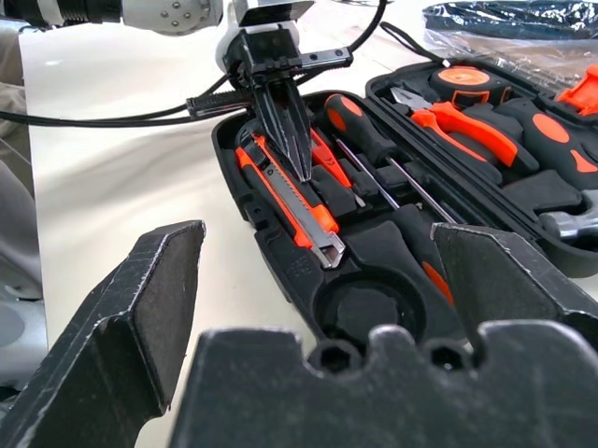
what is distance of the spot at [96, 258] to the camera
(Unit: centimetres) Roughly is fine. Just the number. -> 26
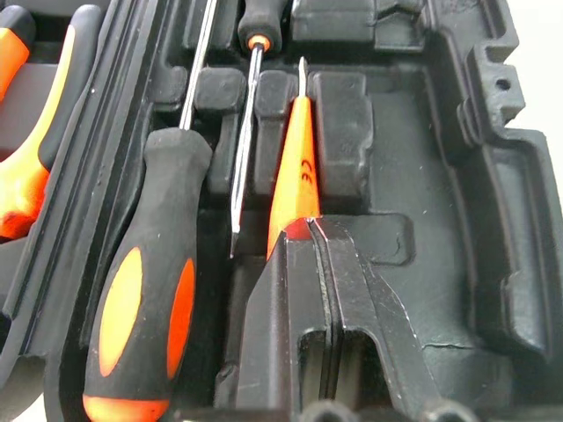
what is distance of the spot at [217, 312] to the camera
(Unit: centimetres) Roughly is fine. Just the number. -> 11
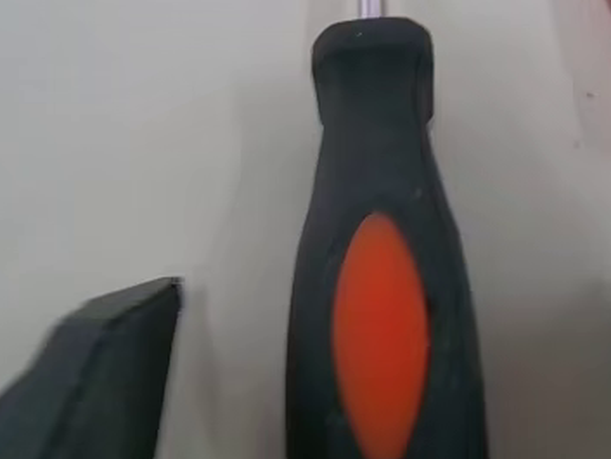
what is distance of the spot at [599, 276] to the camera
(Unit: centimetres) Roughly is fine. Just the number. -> 10
